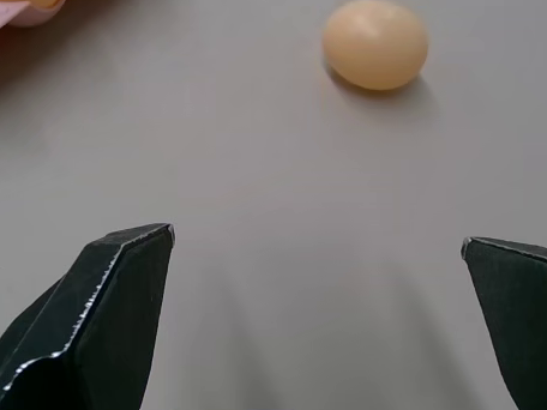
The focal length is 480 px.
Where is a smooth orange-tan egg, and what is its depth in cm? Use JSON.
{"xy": [373, 40], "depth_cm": 20.5}
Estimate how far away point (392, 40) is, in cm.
20.6
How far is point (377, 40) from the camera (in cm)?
20.5
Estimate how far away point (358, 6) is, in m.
0.210
